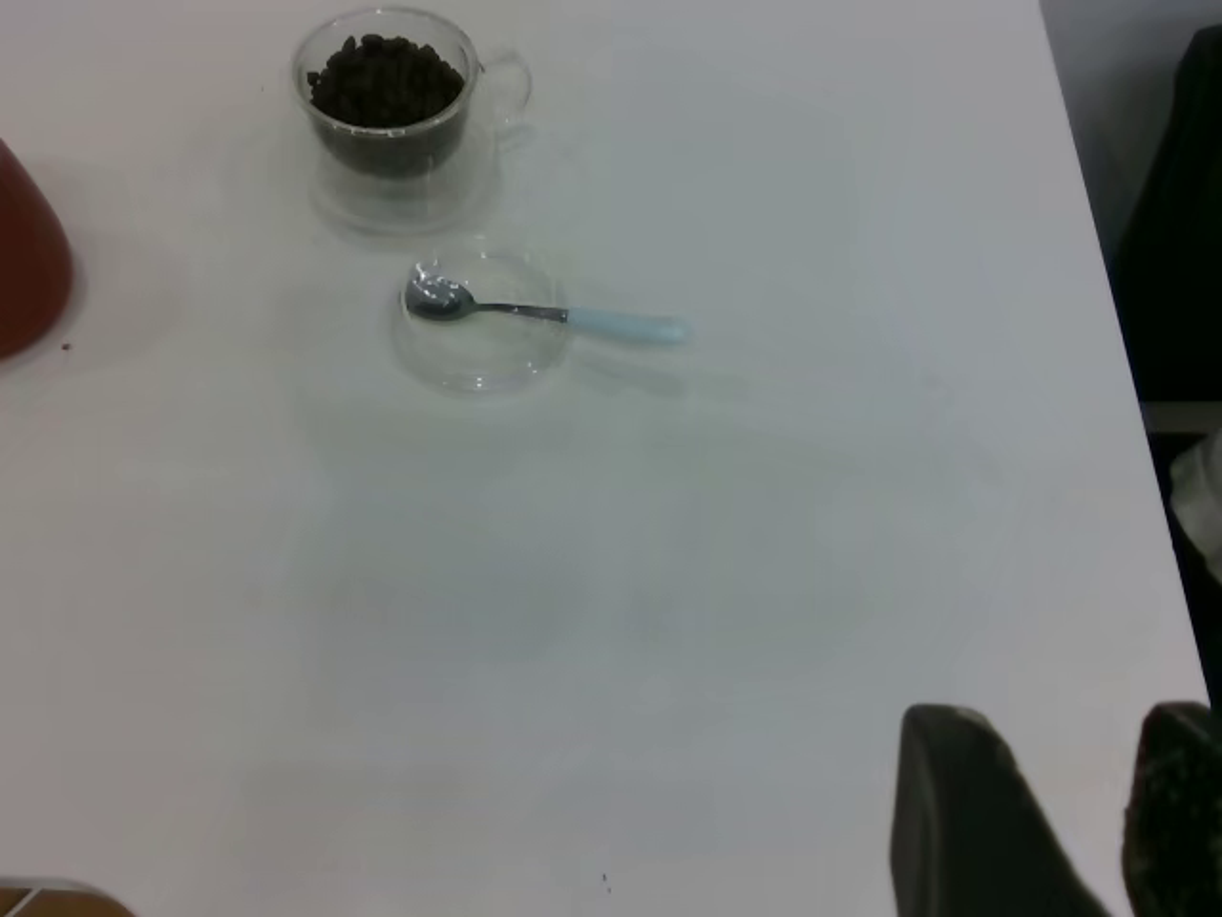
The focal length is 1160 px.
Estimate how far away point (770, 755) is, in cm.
46.3
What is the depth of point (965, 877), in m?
0.089
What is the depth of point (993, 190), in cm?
62.1
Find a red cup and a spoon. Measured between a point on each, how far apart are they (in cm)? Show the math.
Red cup: at (35, 258), depth ~ 51.9 cm
Spoon: at (434, 297), depth ~ 56.3 cm
Difference in the image plane ~ 17.0 cm
Depth difference = 56.3 - 51.9 = 4.4 cm
Straight-line distance = sqrt(difference in the image plane**2 + depth difference**2) = sqrt(17.0**2 + 4.4**2) = 17.6 cm
